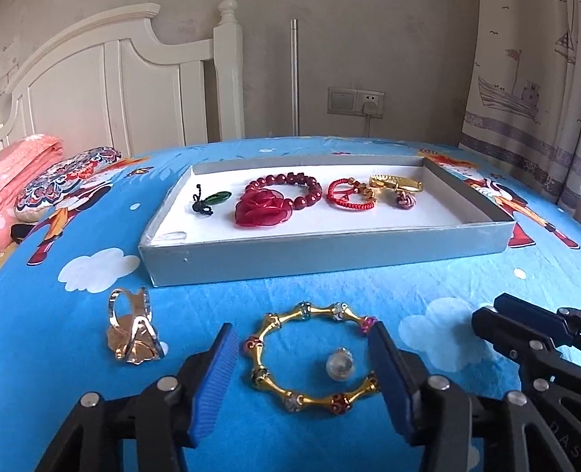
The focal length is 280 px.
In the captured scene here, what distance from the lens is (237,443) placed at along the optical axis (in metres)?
0.091

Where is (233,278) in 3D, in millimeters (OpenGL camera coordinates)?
(-37, -27, -179)

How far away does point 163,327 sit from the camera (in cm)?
14.7

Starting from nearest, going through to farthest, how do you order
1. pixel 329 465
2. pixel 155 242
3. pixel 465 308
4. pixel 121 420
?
1. pixel 121 420
2. pixel 329 465
3. pixel 465 308
4. pixel 155 242

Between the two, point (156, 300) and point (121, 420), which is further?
point (156, 300)

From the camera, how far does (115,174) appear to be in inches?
15.65

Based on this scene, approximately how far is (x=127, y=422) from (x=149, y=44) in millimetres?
1030

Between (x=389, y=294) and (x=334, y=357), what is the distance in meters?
0.067

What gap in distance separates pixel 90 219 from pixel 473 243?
0.398 meters

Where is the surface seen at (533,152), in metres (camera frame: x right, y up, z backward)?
(0.559, 0.213, -0.450)

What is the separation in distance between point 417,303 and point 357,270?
4.8cm

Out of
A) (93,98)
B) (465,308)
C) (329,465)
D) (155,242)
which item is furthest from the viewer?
(93,98)

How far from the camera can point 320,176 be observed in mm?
315

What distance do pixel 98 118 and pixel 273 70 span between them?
0.680 metres

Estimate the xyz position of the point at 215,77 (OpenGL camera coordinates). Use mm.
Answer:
(-237, 494, -754)

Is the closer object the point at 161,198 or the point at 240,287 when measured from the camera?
the point at 240,287

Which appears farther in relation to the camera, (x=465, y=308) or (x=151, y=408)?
(x=465, y=308)

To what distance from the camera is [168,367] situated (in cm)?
12.4

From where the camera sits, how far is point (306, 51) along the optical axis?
0.728 metres

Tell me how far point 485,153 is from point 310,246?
23.82 inches

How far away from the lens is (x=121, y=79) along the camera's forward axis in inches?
29.39

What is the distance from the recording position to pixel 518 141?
1.512 ft

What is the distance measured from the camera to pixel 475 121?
1.784 ft
